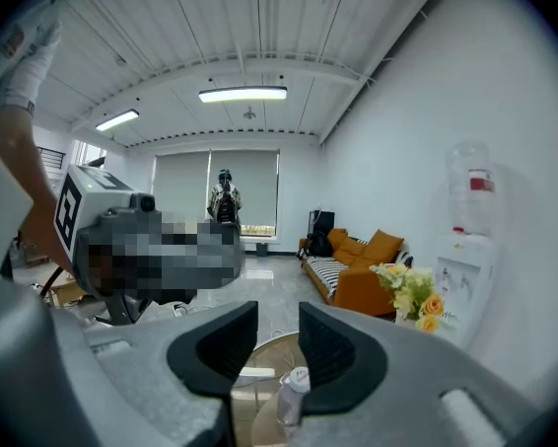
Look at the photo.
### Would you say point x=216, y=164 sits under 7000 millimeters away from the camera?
Yes

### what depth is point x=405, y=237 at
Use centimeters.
111.9

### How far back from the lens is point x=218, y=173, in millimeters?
3551

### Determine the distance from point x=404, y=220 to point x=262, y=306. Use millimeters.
1626

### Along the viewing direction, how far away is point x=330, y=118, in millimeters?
2547

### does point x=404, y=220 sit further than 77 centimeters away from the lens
Yes

